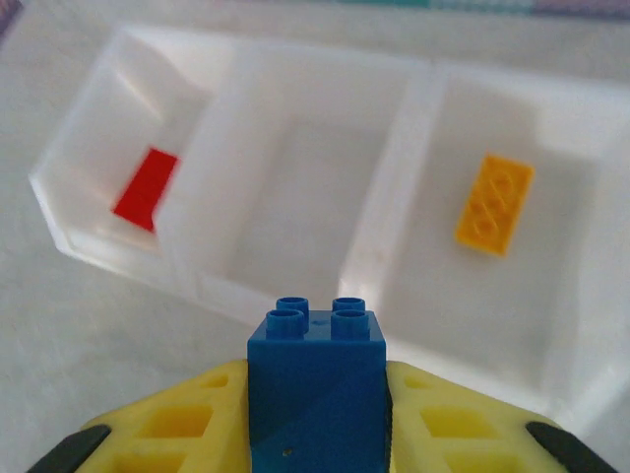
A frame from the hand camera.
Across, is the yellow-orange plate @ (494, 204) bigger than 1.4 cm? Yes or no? yes
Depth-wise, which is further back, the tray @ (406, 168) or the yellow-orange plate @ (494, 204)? the yellow-orange plate
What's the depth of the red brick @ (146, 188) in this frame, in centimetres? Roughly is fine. around 31 cm
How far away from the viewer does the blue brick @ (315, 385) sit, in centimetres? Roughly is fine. around 9 cm
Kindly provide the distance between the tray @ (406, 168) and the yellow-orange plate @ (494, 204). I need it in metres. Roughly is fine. around 0.08 m
